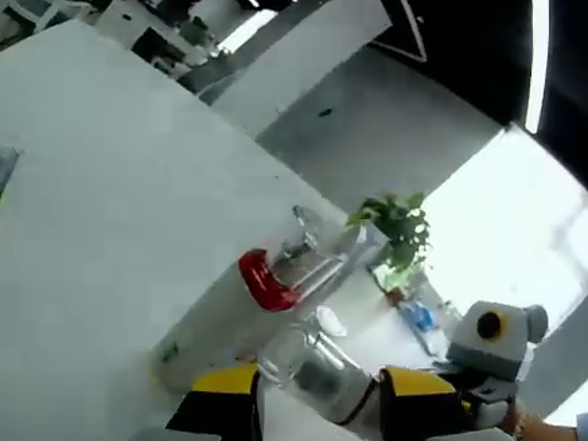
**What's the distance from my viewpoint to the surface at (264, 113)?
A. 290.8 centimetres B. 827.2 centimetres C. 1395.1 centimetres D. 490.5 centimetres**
A

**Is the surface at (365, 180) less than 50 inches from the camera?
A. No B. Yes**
A

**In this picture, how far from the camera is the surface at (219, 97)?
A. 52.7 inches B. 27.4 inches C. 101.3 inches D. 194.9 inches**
C

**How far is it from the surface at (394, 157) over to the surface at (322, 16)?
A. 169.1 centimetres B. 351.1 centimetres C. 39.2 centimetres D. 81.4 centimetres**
A

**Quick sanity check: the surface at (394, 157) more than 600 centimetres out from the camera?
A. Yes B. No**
B

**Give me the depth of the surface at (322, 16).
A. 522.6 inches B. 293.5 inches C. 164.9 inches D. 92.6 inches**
D

